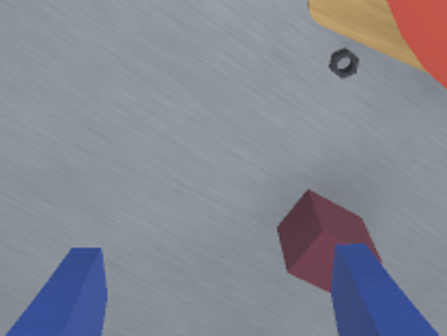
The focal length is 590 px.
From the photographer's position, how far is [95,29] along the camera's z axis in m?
0.286

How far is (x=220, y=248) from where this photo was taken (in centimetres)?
35.9

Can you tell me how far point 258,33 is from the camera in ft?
0.957

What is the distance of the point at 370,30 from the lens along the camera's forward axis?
0.292 m

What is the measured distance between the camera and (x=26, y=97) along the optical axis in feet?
0.990

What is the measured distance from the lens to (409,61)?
0.990 ft
